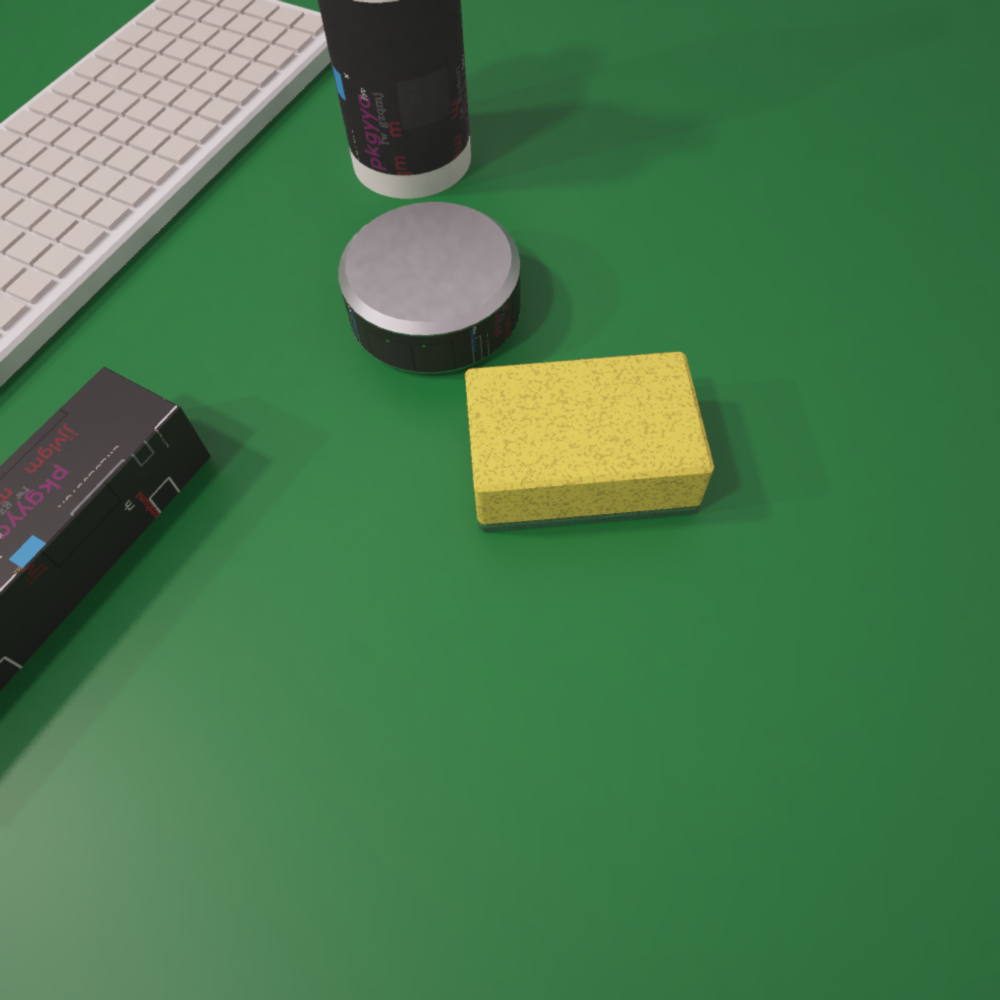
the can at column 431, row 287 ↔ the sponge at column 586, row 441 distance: 108 millimetres
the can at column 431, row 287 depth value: 367 millimetres
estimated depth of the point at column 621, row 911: 271 millimetres
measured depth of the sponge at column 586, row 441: 322 millimetres
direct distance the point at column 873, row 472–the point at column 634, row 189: 205 millimetres
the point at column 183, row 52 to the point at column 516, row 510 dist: 379 millimetres
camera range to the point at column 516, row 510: 328 millimetres
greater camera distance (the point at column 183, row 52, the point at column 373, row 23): the point at column 183, row 52
